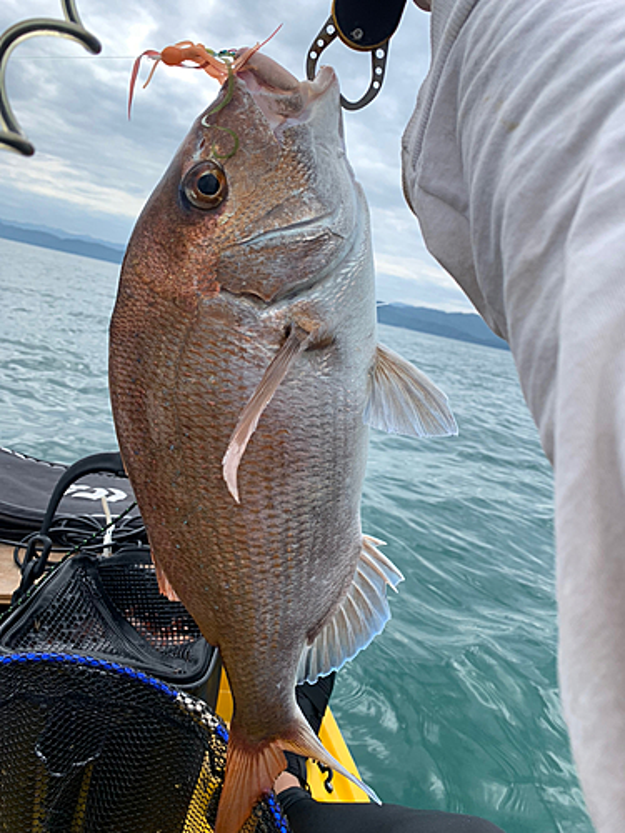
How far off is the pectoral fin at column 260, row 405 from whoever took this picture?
Approximately 39.8 cm

